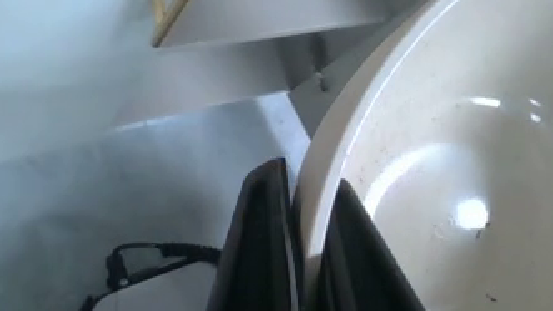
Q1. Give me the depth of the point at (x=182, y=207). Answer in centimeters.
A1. About 96.4 cm.

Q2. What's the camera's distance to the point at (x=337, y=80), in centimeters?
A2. 87.4 cm from the camera.

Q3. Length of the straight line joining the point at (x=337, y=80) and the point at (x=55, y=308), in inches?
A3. Somewhere around 22.7 in.

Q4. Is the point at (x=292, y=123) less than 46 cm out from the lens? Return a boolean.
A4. false

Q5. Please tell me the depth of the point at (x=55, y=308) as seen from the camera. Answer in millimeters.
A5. Somewhere near 839 mm.

